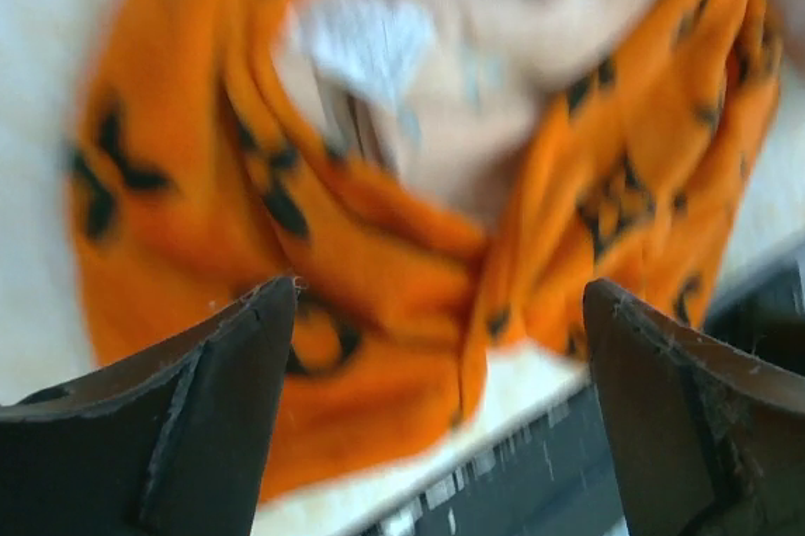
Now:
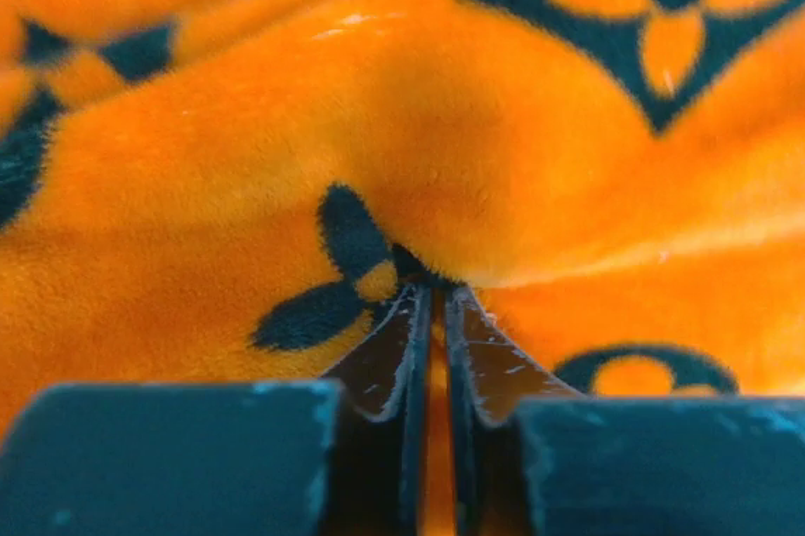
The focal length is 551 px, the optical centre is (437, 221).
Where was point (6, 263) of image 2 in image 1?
out of view
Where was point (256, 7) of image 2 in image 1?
out of view
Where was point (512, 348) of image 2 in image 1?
on the gripper
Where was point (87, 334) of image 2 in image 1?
out of view
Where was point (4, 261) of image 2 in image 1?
out of view
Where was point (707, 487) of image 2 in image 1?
on the gripper
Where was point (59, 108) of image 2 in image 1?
out of view
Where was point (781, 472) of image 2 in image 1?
on the gripper
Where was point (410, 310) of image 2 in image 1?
on the gripper
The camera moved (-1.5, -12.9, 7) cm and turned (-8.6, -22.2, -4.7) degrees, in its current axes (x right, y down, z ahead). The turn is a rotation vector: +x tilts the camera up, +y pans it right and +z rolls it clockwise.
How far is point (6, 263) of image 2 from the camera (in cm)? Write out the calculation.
Same point in image 1: out of view, so can't triangulate
Estimated depth ≈ 12.0 cm
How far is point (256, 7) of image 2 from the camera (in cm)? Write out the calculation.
Same point in image 1: out of view, so can't triangulate
Estimated depth ≈ 12.7 cm
